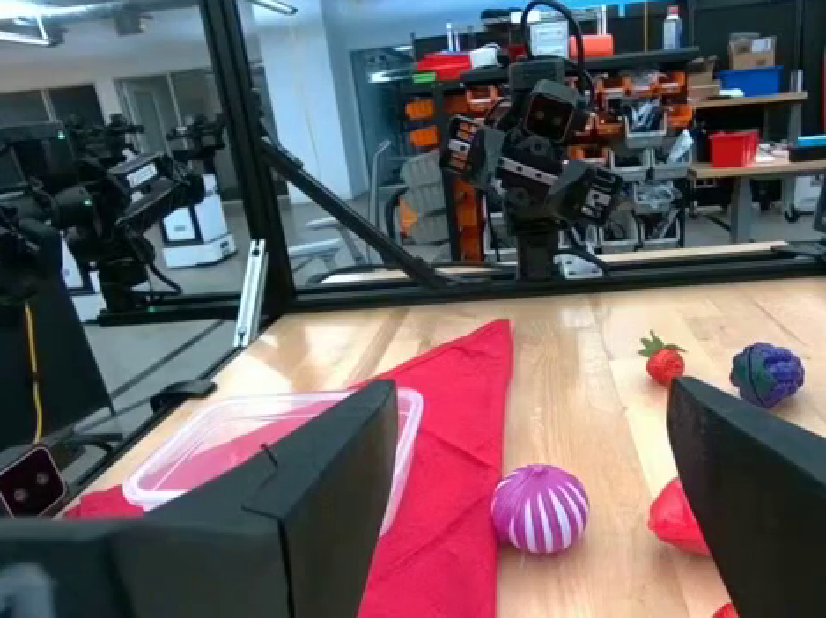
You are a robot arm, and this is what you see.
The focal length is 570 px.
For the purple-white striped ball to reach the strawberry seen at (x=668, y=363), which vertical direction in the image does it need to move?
up
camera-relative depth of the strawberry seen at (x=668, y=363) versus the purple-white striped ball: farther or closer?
farther
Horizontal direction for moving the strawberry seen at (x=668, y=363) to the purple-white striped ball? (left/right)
left
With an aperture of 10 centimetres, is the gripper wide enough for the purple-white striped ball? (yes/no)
yes
